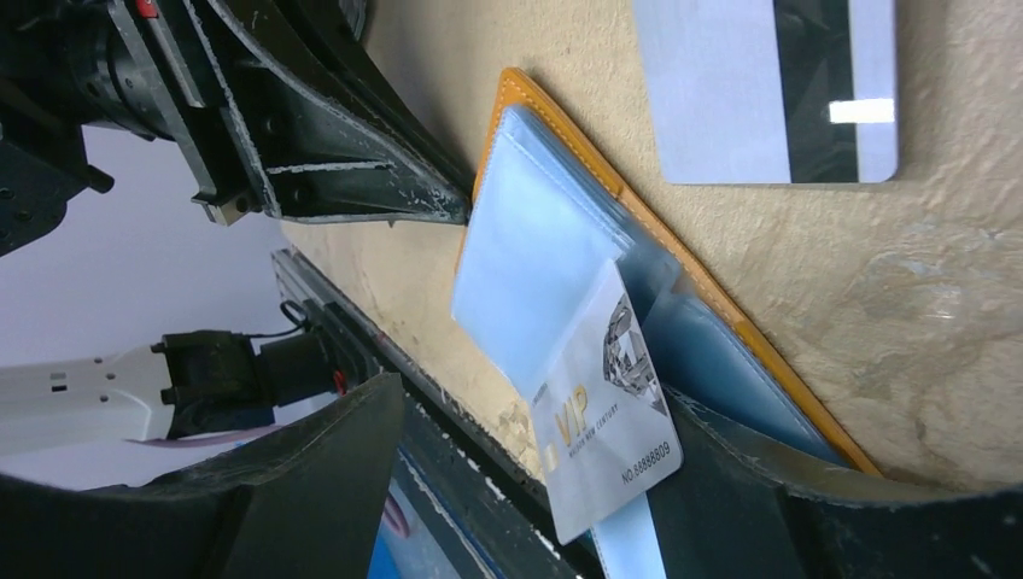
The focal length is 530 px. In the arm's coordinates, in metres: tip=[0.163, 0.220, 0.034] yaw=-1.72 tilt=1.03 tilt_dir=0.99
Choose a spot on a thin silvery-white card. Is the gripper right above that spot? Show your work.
Thin silvery-white card: at (608, 446)
Spot straight below the gripper: (570, 367)
Gap right in the picture: about 0.027 m
Gap up in the picture: about -0.007 m
Picture right, in the arm's axes = (cos(yaw), sin(yaw)) = (cos(-1.72), sin(-1.72)) = (-0.149, -0.989)
Picture up, in the arm's axes = (-sin(yaw), cos(yaw)) = (0.989, -0.149)
Move = gap right * picture right + gap up * picture up = 0.027 * (-0.149, -0.989) + (-0.007) * (0.989, -0.149) = (-0.011, -0.026) m
New position = tip + move = (0.163, 0.220) + (-0.011, -0.026) = (0.152, 0.194) m
Distance to move = sqrt((-0.011)^2 + (-0.026)^2) = 0.028 m
Lined up (within 0.02 m)? 0.028 >= 0.02, so no
